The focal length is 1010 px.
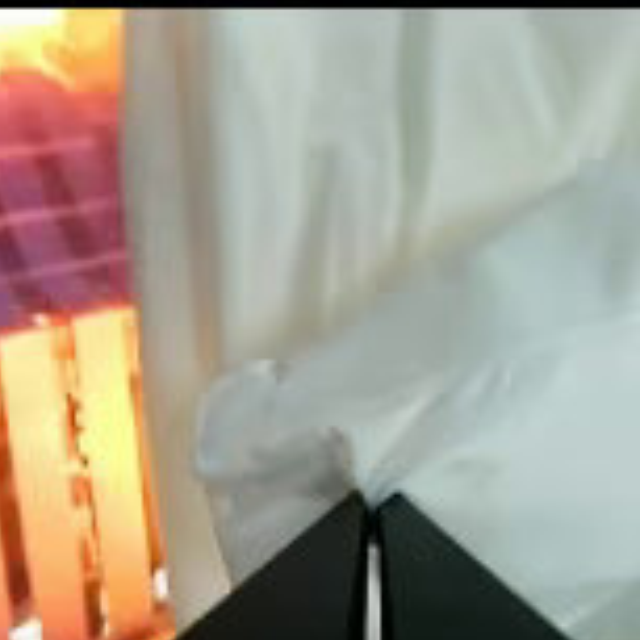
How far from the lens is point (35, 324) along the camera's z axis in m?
0.24

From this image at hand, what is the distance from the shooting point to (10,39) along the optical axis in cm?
23.7

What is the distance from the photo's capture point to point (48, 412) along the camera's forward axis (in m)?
0.25

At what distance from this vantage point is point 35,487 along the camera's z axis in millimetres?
248

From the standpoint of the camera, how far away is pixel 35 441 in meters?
0.25

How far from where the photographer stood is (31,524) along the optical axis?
24.9 cm

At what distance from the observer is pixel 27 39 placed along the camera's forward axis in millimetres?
238

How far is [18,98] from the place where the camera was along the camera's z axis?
0.785ft

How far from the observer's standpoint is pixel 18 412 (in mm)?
244
